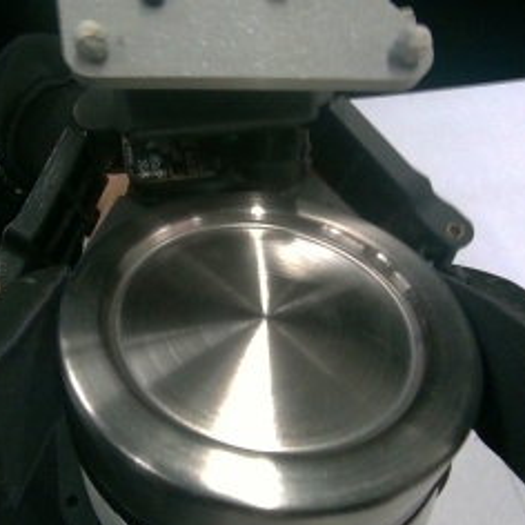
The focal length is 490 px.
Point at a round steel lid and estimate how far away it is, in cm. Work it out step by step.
Pixel: (272, 368)
Opposite edges: (63, 362), (477, 362)
Size in pixels = 477 - 63 = 414 px
Physical size ≈ 6.4 cm
Depth = focal length · physical size / size in pixels = 490 · 6.4 / 414 = 7.6 cm
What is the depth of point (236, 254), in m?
0.09
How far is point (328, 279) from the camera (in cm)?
8.5
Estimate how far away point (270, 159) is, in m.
0.12
